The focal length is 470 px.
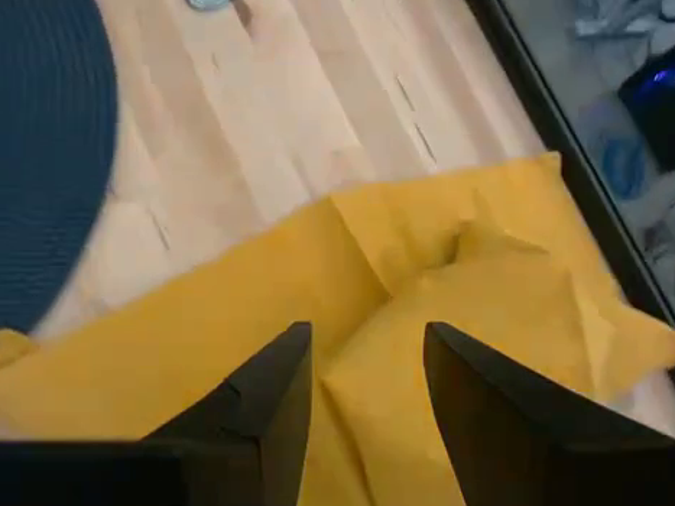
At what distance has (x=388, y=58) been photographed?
338 millimetres

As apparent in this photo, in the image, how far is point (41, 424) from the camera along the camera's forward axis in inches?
6.90

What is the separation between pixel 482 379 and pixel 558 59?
7.871 ft

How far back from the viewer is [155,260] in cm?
21.7

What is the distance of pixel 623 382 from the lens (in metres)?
0.299

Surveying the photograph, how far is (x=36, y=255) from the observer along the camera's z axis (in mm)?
194

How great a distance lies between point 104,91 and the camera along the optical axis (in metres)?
0.232

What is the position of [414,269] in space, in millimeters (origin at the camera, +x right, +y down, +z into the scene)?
(46, 10, 283)

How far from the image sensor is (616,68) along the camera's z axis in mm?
2305

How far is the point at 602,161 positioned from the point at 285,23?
203.6 centimetres

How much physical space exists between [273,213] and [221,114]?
0.208ft

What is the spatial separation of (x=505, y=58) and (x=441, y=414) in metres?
0.386

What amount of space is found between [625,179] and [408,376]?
2.209 meters

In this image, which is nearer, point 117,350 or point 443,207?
point 117,350

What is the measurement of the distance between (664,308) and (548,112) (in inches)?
7.06

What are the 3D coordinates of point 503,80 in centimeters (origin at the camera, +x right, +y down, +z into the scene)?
(14.0, -14.5, 39.5)

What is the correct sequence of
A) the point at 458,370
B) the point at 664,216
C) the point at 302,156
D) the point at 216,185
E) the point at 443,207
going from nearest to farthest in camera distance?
the point at 458,370, the point at 216,185, the point at 302,156, the point at 443,207, the point at 664,216

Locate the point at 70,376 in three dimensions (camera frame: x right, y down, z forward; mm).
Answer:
(-109, 50, 185)

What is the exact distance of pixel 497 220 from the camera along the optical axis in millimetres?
332

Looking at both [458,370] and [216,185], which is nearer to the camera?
[458,370]

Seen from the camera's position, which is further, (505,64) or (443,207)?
(505,64)

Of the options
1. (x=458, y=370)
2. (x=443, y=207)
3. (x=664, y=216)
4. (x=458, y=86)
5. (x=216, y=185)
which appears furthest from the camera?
(x=664, y=216)

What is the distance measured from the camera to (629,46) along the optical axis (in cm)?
244.1
